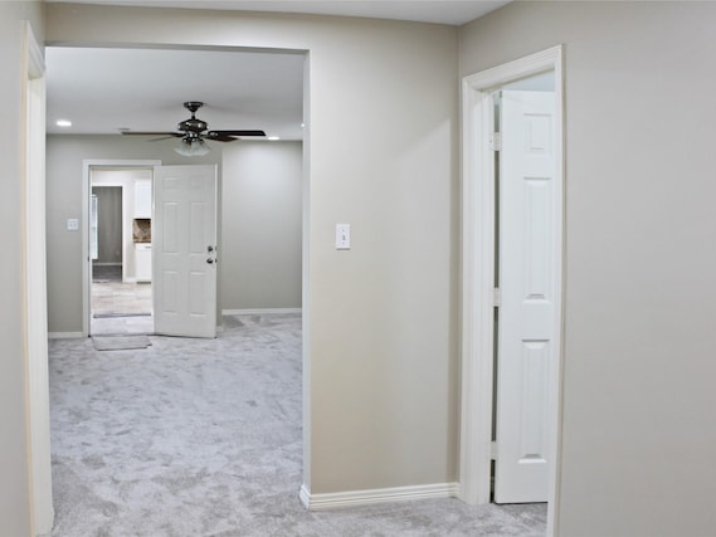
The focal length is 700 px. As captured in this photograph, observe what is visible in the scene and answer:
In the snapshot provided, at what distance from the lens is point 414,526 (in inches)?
122

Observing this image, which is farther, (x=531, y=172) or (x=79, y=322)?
(x=79, y=322)

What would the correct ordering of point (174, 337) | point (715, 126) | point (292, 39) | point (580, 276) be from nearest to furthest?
1. point (715, 126)
2. point (580, 276)
3. point (292, 39)
4. point (174, 337)

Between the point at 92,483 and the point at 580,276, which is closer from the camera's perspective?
the point at 580,276

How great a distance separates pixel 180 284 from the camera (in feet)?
26.8

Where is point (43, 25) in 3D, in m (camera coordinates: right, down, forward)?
(-1.35, -1.04, 2.95)

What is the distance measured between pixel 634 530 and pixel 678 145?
4.03ft

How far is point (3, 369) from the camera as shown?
1907 millimetres

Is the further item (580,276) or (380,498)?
(380,498)

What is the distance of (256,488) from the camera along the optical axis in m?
3.52

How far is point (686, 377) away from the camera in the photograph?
6.80ft

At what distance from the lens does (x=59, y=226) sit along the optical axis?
823 cm

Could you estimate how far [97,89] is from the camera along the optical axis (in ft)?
18.7

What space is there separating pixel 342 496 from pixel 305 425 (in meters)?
0.38

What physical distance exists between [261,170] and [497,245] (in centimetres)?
681

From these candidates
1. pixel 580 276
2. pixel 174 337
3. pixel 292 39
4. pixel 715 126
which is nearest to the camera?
pixel 715 126

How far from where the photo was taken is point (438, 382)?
11.2 ft

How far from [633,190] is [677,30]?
49 centimetres

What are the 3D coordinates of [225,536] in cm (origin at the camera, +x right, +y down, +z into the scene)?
(-57, 115, 298)

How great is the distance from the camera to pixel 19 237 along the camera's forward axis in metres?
2.28

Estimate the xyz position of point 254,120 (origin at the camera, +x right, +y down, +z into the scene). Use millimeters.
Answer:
(-1127, -1621, 7578)

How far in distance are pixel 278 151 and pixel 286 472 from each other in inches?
263

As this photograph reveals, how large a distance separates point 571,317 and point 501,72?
1142 millimetres
